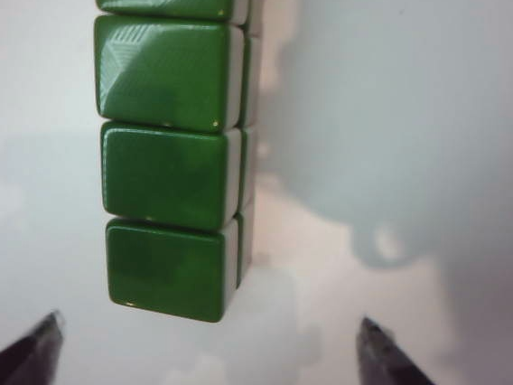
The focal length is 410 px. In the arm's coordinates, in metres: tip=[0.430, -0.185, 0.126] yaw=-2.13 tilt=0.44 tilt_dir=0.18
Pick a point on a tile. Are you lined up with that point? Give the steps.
Tile: pixel (169, 73)
Going straight down, the gripper lands at: (285, 224)
Error right in the picture: about -0.028 m
Error up in the picture: about 0.059 m
Picture right, in the arm's axes = (cos(yaw), sin(yaw)) = (cos(-2.13), sin(-2.13)) = (-0.531, -0.848)
Picture up, in the arm's axes = (-sin(yaw), cos(yaw)) = (0.848, -0.531)
Move = error right * picture right + error up * picture up = -0.028 * (-0.531, -0.848) + 0.059 * (0.848, -0.531) = (0.065, -0.008) m
Target = tip + move = (0.430, -0.185) + (0.065, -0.008) = (0.495, -0.193) m
Distance to move = sqrt(0.065^2 + (-0.008)^2) = 0.065 m
Lined up (within 0.02 m)? 0.065 >= 0.02, so no
